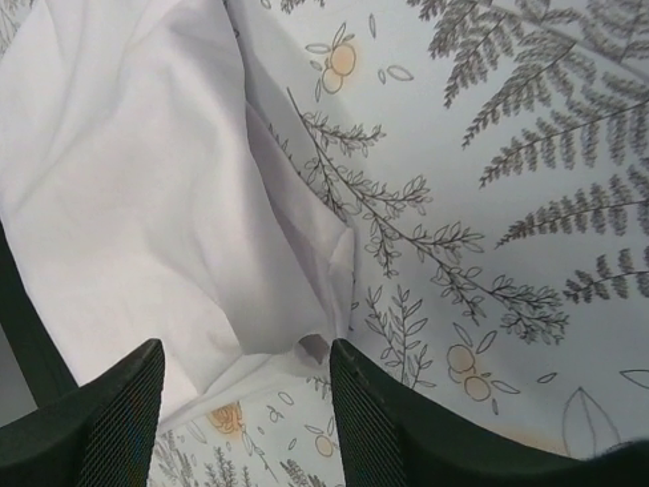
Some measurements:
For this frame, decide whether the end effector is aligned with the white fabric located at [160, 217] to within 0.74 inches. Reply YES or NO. NO
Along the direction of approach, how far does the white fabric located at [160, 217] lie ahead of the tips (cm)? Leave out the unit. 7.8
